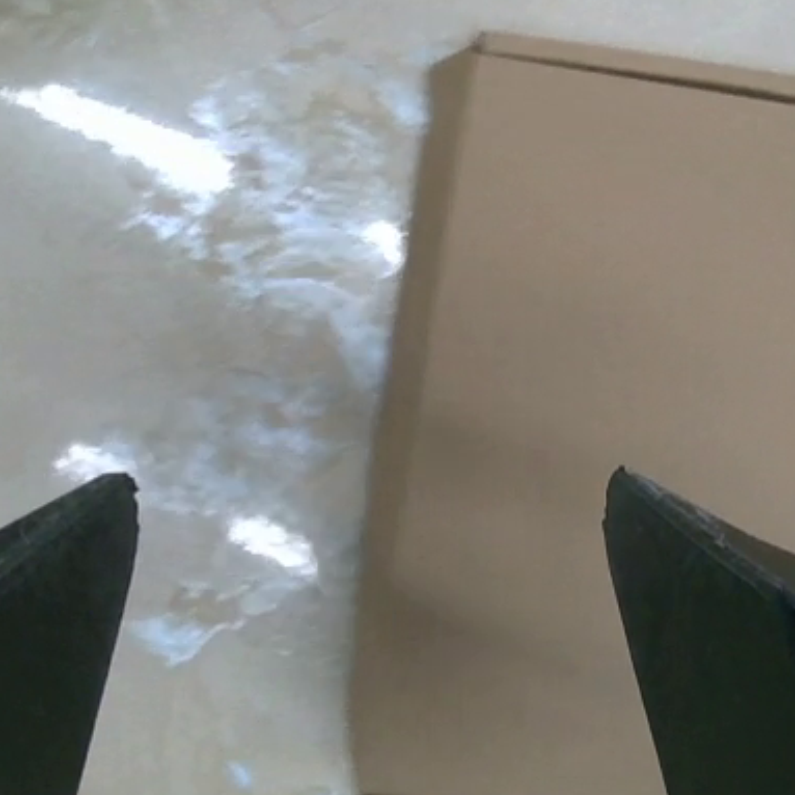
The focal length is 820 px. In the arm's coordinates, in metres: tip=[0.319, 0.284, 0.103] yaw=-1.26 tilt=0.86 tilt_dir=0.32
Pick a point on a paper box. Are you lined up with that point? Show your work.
Paper box: at (671, 441)
Where the gripper would land, going straight down: (376, 448)
Offset right in the picture ~ 0.075 m
Offset up in the picture ~ 0.004 m
Picture right, in the arm's axes = (cos(yaw), sin(yaw)) = (cos(-1.26), sin(-1.26)) = (0.306, -0.952)
Picture up, in the arm's axes = (-sin(yaw), cos(yaw)) = (0.952, 0.306)
Move = offset right * picture right + offset up * picture up = 0.075 * (0.306, -0.952) + 0.004 * (0.952, 0.306) = (0.027, -0.070) m
New position = tip + move = (0.319, 0.284) + (0.027, -0.070) = (0.346, 0.214) m
Length of the move = sqrt(0.027**2 + (-0.070)**2) = 0.075 m
Lined up (within 0.02 m)? 0.075 >= 0.02, so no
